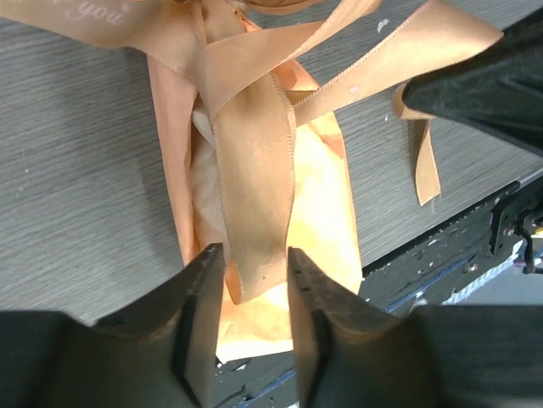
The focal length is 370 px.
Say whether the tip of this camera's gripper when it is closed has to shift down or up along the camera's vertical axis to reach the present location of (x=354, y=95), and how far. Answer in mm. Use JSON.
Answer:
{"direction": "up", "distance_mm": 57}

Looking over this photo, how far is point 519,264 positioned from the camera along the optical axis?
487mm

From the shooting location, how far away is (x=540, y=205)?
1.400 ft

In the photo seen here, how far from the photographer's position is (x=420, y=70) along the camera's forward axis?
0.435 feet

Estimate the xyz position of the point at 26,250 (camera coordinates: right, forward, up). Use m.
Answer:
(-0.123, 0.179, -0.023)

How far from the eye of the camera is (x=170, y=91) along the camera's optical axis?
14.6 cm

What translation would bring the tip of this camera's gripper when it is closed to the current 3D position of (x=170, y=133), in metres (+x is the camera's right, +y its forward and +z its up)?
(-0.035, 0.005, 0.049)

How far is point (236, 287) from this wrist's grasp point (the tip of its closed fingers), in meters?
0.02

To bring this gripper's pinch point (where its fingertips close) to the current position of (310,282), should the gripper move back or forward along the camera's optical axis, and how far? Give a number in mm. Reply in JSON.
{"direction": "back", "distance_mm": 49}

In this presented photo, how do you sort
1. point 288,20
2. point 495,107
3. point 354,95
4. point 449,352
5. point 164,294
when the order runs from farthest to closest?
1. point 288,20
2. point 495,107
3. point 354,95
4. point 164,294
5. point 449,352

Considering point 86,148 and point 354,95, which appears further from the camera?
point 86,148

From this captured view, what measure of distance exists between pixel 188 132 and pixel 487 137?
305 millimetres

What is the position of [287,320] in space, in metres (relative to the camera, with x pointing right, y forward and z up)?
(0.008, 0.199, -0.063)

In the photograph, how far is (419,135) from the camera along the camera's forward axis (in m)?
0.29

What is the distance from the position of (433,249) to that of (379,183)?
0.13 metres

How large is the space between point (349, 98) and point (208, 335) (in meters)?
0.09

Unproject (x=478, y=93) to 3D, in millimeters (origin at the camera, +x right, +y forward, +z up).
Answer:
(84, 152, 45)

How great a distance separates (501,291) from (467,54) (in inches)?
18.35

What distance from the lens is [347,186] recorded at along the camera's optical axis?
174 millimetres

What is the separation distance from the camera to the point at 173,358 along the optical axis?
62mm

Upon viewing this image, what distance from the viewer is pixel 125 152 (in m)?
0.18

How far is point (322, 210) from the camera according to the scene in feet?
0.55

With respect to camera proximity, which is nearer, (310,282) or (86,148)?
(310,282)

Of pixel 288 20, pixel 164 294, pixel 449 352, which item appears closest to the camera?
pixel 449 352

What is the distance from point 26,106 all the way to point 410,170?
0.27 meters

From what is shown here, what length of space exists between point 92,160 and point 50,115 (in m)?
0.03

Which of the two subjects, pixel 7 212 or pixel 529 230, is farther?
pixel 529 230
